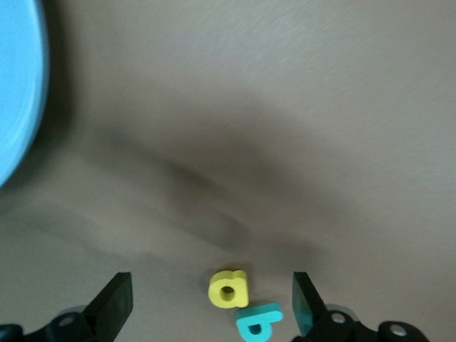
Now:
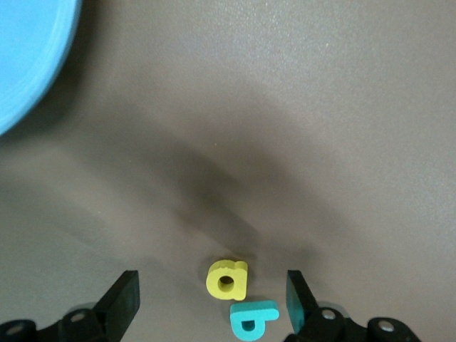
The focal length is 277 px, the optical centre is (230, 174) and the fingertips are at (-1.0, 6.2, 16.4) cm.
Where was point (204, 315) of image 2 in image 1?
[211, 324]
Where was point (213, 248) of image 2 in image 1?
[212, 261]
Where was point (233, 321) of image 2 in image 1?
[240, 327]
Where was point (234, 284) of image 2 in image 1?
[235, 293]
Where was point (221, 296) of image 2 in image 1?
[225, 305]
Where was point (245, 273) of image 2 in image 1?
[244, 282]
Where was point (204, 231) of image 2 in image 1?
[201, 245]
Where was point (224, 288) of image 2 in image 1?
[226, 297]
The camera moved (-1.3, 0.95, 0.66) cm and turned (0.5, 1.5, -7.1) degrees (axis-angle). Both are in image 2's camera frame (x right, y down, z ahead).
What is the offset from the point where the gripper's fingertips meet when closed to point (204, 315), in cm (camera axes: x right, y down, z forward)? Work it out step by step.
In image 1: (211, 324)
Lens distortion: small
Without the rotation = (211, 324) rotated by (-0.5, -1.5, 7.1) degrees = (185, 324)
Shift in x = 185 - 204 = -19 px
Pixels from centre = 185 - 230 = -45 px
Depth = (focal length * move right - pixels from centre * move ahead) / shift = (277 * (-1.3) - (-45) * 0.66) / (-19) = (-360.1 - (-29.7)) / (-19) = -330.4 / (-19) = 17.4 cm
Right of the camera = (x - centre x) * depth / focal length = (204 - 230) * 17.4 / 277 = -1.6 cm
Down from the camera = (y - centre y) * depth / focal length = (315 - 174) * 17.4 / 277 = 8.9 cm
From the fingertips = (right, down, depth) - fingertips = (-1.6, 8.9, 17.4) - (-1.0, 6.2, 16.4) = (-0.6, 2.7, 1.0) cm
Between the fingers? no
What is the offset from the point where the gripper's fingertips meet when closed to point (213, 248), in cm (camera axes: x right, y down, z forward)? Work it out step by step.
In image 1: (212, 261)
Lens distortion: small
Without the rotation = (212, 261) rotated by (-0.5, -1.5, 7.1) degrees = (194, 261)
Shift in x = 194 - 213 = -19 px
Pixels from centre = 194 - 230 = -36 px
Depth = (focal length * move right - pixels from centre * move ahead) / shift = (277 * (-1.3) - (-36) * 0.66) / (-19) = (-360.1 - (-23.76)) / (-19) = -336.34 / (-19) = 17.7 cm
Right of the camera = (x - centre x) * depth / focal length = (213 - 230) * 17.7 / 277 = -1.1 cm
Down from the camera = (y - centre y) * depth / focal length = (248 - 174) * 17.7 / 277 = 4.7 cm
From the fingertips = (right, down, depth) - fingertips = (-1.1, 4.7, 17.7) - (-1.0, 6.2, 16.4) = (-0.1, -1.5, 1.3) cm
Between the fingers? maybe
